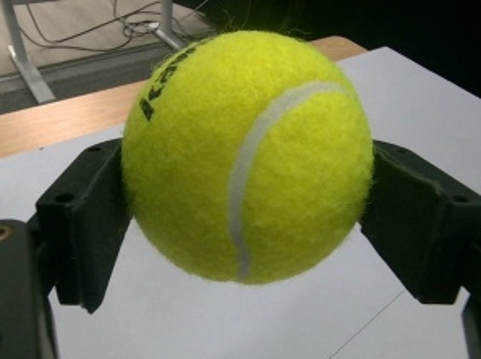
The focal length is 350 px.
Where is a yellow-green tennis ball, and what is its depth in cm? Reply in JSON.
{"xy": [246, 143], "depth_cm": 7.8}
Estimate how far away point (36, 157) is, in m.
0.337
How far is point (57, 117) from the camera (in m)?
0.415
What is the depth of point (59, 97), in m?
1.578
